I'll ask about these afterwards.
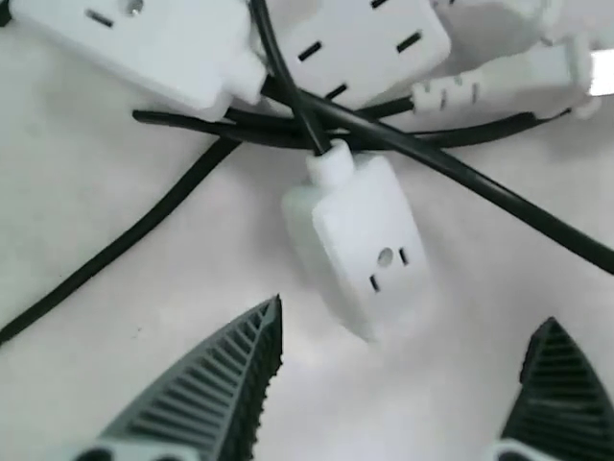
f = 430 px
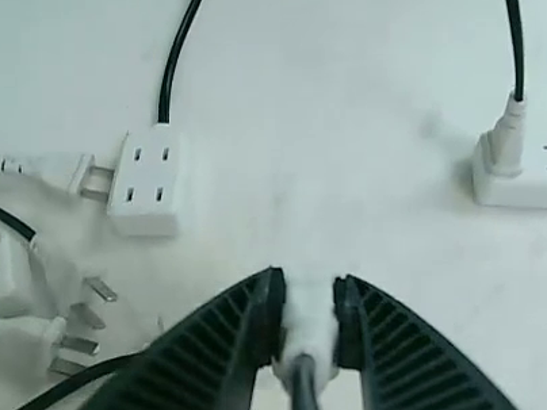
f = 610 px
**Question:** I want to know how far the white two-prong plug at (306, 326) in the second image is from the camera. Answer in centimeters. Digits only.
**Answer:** 11.9

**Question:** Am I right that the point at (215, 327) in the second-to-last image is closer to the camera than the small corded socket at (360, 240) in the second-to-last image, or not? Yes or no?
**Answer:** No.

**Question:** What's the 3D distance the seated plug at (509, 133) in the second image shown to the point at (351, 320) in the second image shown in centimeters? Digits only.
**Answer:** 14.5

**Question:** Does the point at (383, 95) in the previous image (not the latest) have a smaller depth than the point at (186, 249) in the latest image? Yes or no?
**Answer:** Yes.

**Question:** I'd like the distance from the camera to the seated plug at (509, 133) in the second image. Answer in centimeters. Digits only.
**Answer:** 23.2

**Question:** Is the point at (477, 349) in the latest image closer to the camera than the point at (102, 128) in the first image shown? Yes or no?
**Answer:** No.

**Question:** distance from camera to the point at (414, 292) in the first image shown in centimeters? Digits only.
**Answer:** 13.0

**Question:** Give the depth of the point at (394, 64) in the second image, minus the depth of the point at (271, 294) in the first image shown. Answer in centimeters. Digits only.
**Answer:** 15.9

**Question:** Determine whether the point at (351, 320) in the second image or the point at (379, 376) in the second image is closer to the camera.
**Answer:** point at (379, 376) in the second image

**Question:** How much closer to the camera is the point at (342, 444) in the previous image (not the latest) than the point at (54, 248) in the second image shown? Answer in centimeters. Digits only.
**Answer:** 9.1

